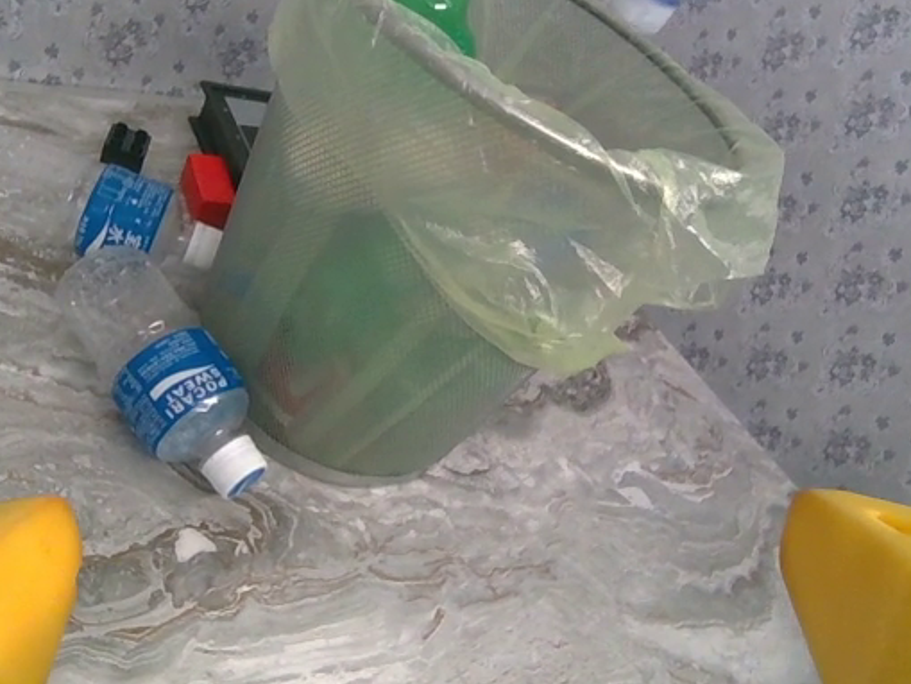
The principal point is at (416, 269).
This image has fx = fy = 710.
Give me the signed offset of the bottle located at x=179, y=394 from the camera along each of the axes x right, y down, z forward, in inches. (-5.0, 2.6, 14.8)
